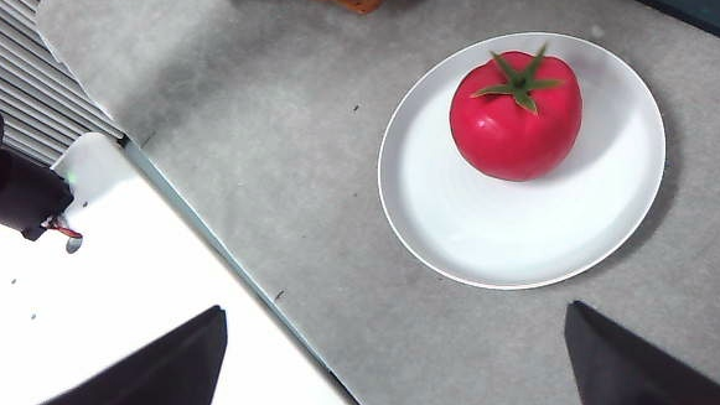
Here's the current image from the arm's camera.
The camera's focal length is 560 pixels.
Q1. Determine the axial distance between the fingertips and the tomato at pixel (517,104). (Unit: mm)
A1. 209

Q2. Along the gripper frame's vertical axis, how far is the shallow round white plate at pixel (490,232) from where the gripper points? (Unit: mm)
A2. down by 88

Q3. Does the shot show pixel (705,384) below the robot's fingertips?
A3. yes

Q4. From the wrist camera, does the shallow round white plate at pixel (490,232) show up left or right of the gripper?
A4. right

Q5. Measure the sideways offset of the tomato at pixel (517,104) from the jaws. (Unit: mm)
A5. right by 68

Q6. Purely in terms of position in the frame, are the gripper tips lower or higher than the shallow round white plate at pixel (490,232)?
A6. lower

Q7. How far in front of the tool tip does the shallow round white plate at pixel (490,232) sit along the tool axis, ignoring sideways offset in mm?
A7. 226

